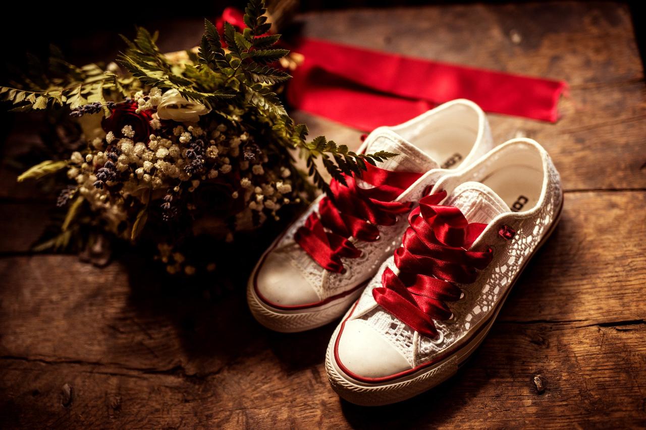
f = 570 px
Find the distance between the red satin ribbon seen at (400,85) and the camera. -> Approximately 652 mm.
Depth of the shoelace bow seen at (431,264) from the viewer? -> Approximately 455 mm.
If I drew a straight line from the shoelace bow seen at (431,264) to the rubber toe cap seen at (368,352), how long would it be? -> Approximately 85 mm.
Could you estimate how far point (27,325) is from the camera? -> Approximately 547 mm.
